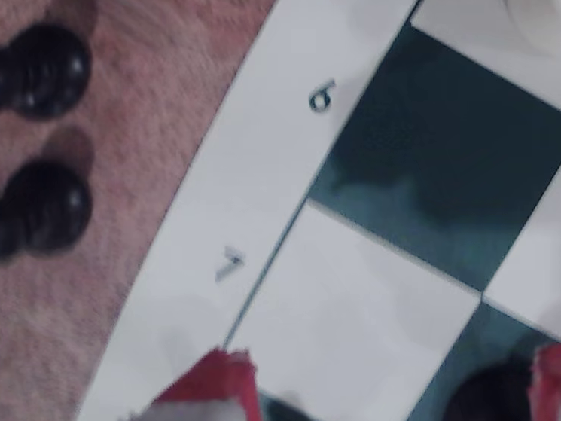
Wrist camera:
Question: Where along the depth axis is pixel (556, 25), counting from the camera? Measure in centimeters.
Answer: Maybe 13 cm.

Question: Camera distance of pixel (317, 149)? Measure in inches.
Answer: It's 6 in away.

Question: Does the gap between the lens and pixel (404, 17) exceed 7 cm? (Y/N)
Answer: Y

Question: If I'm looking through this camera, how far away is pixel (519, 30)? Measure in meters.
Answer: 0.15 m or so.

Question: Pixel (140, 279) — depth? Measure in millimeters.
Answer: Looks like 174 mm.

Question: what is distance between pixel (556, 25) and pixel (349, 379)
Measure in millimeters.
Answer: Somewhere around 78 mm.

